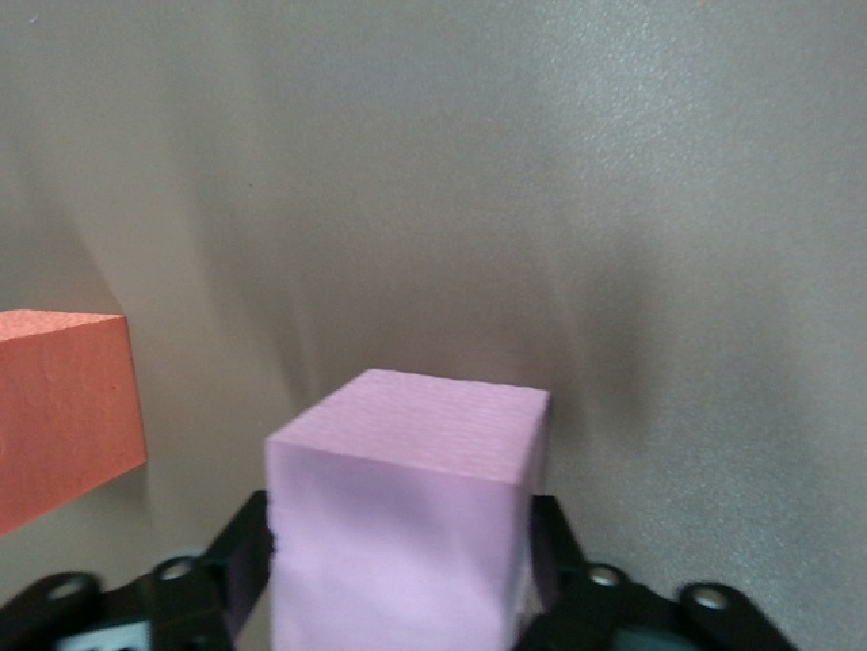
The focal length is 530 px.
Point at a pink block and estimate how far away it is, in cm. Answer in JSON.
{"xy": [401, 480], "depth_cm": 11.2}
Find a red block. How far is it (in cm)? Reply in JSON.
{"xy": [71, 419], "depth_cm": 18.7}
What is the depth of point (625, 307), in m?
0.149
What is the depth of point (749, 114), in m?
0.131
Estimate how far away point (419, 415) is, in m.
0.138
